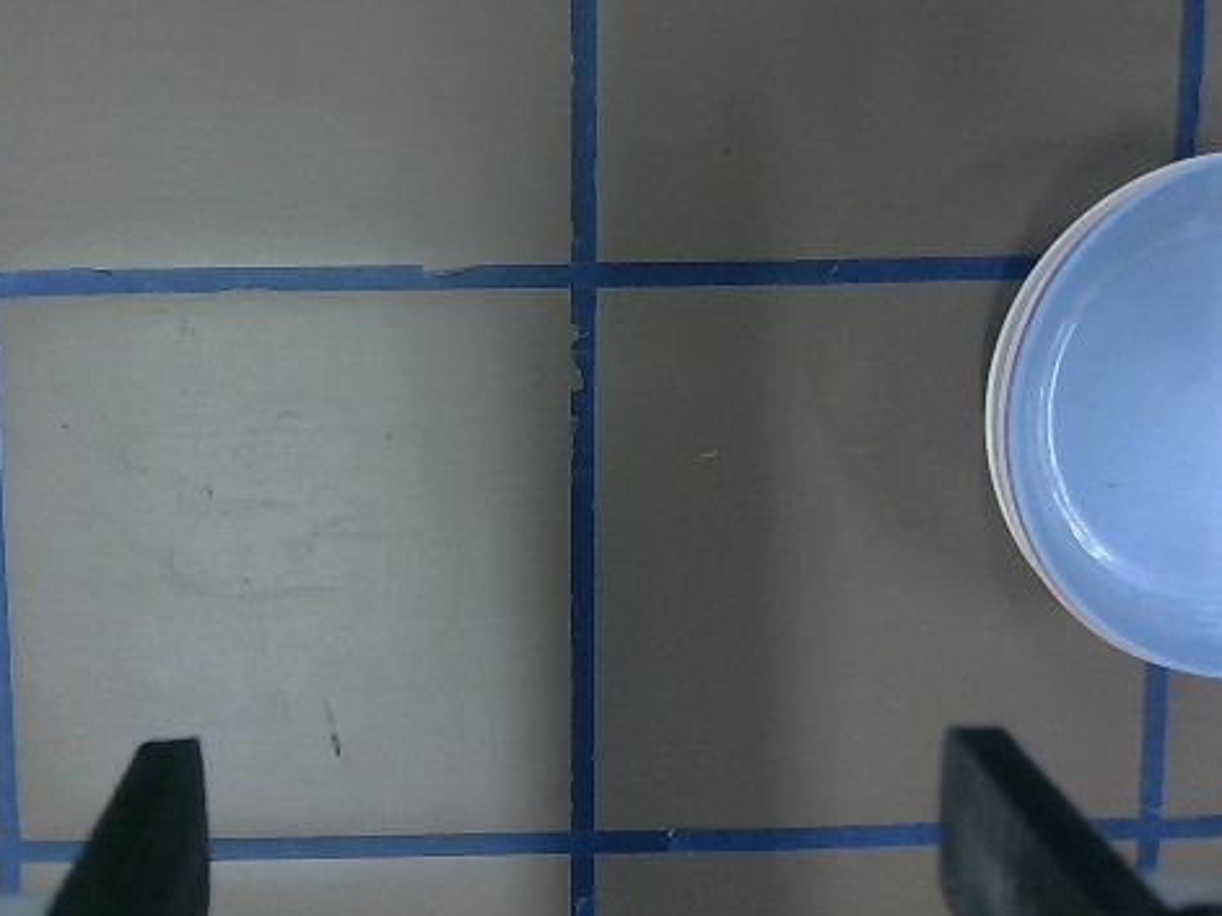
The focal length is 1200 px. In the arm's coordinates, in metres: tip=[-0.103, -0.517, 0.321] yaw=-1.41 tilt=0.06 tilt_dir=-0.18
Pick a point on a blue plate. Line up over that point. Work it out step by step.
Blue plate: pixel (1148, 400)
Where the gripper would land: (493, 424)
Error right in the picture ≈ 0.263 m
Error up in the picture ≈ 0.005 m
Picture right, in the arm's axes = (cos(yaw), sin(yaw)) = (cos(-1.41), sin(-1.41)) = (0.160, -0.987)
Picture up, in the arm's axes = (-sin(yaw), cos(yaw)) = (0.987, 0.160)
Move = error right · picture right + error up · picture up = 0.263 · (0.160, -0.987) + 0.005 · (0.987, 0.160) = (0.047, -0.259) m
New position = tip + move = (-0.103, -0.517) + (0.047, -0.259) = (-0.056, -0.776) m
Length of the move = √(0.047² + (-0.259)²) = 0.263 m
Lined up already (within 0.02 m)? 0.263 ≥ 0.02, so no
